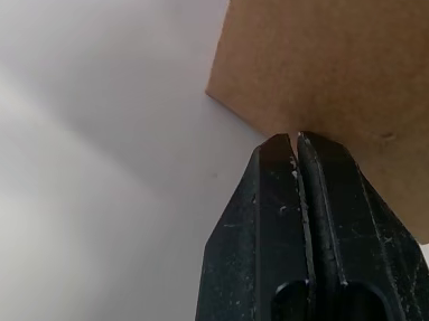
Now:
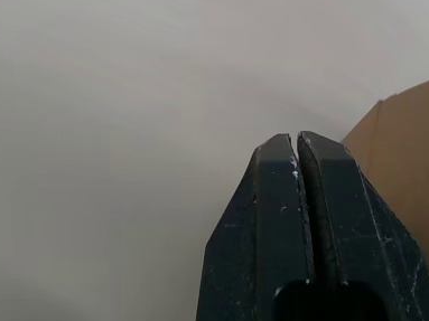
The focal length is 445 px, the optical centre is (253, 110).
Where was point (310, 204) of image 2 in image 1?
on the gripper
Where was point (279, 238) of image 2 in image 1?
on the gripper
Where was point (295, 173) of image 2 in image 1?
on the gripper
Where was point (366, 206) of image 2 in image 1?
on the gripper
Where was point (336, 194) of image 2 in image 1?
on the gripper
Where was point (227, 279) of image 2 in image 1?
on the gripper
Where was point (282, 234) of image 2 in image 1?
on the gripper
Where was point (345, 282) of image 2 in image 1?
on the gripper
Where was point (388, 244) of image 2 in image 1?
on the gripper
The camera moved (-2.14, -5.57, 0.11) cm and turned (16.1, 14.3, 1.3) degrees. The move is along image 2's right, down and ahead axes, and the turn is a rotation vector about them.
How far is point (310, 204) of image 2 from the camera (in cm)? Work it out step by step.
Same point in image 1: it moves with the camera, so can't triangulate
Depth ≈ 7.1 cm
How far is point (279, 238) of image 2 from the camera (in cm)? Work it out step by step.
Same point in image 1: it moves with the camera, so can't triangulate
Depth ≈ 6.2 cm
